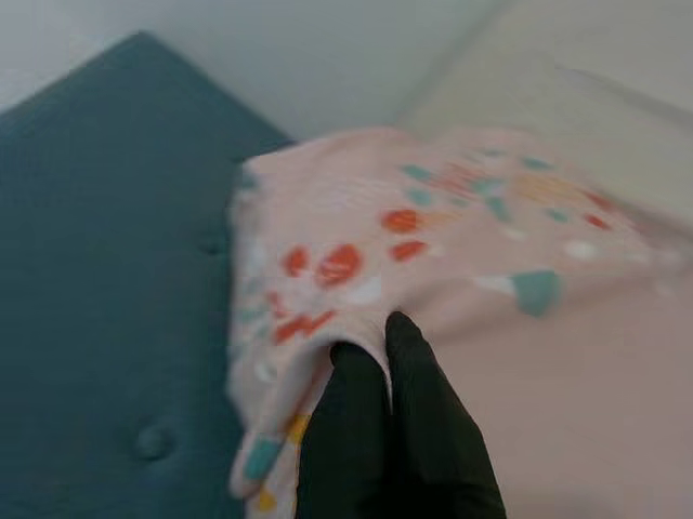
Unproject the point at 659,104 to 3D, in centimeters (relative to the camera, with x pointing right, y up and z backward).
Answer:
(29.0, 14.5, -40.8)

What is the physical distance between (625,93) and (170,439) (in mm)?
520

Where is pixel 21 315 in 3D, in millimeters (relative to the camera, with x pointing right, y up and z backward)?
(-224, -38, -301)

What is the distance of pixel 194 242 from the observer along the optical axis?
47.1cm

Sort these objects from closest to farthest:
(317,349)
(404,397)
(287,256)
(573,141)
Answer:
(404,397) → (317,349) → (287,256) → (573,141)

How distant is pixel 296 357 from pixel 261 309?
5.39 inches

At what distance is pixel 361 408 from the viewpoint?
0.071m

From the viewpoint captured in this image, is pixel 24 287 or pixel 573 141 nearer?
pixel 24 287

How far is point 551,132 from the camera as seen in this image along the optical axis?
0.496m

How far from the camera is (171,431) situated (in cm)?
31.6

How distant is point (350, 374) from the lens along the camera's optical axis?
0.078 meters

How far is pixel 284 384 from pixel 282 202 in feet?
0.682

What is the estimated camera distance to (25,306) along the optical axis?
1.008 ft

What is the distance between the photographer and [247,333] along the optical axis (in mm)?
235

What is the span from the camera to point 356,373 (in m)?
0.078

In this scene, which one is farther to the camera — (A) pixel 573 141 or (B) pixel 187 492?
(A) pixel 573 141

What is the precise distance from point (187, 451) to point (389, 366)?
0.945ft

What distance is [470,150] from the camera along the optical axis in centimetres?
31.0

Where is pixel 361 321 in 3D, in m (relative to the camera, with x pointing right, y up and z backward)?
(0.003, -0.014, -0.101)

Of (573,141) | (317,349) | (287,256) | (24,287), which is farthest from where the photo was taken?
(573,141)

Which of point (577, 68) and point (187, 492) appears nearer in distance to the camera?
point (187, 492)

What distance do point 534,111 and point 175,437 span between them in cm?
51.3
